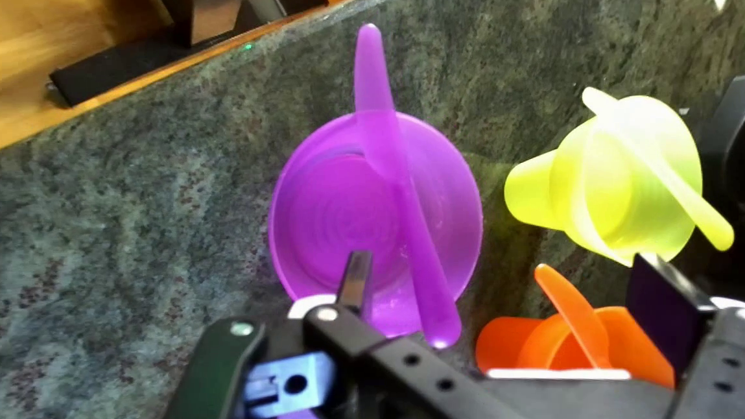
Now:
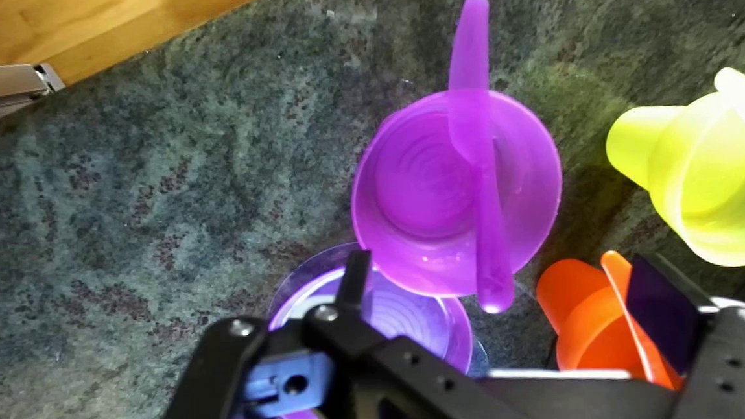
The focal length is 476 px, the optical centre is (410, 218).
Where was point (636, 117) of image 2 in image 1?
[524, 166]
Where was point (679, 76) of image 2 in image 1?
[548, 135]
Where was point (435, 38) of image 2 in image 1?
[329, 114]
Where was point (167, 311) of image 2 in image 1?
out of view
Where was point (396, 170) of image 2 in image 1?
[312, 219]
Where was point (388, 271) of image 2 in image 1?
hidden
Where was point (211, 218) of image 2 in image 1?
[90, 331]
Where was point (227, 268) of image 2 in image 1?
[112, 394]
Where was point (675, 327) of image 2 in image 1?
on the gripper
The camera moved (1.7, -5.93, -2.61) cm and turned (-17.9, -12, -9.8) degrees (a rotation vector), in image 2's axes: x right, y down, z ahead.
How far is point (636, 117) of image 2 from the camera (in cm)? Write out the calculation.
In image 1: (524, 166)
Lens distortion: small
Corrected for the turn = (524, 166) rotated by (17.9, 12, 9.8) degrees = (675, 28)
Parallax in y = 28 - 117 = -89 px
Pixels from centre = 28 - 218 = -190 px
Depth = (focal length × move down - pixels from centre × move ahead) / parallax = (476 × (-5.93) - (-190) × (-2.61)) / (-89) = (-2822.68 - 495.9) / (-89) = -3318.58 / (-89) = 37.3 cm
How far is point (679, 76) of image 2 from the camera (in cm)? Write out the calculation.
In image 1: (548, 135)
Lens distortion: small
Corrected for the turn = (548, 135) rotated by (17.9, 12, 9.8) degrees = (718, -9)
Parallax in y = -9 - 76 = -85 px
Pixels from centre = -9 - 218 = -227 px
Depth = (focal length × move down - pixels from centre × move ahead) / parallax = (476 × (-5.93) - (-227) × (-2.61)) / (-85) = (-2822.68 - 592.47) / (-85) = -3415.15 / (-85) = 40.2 cm
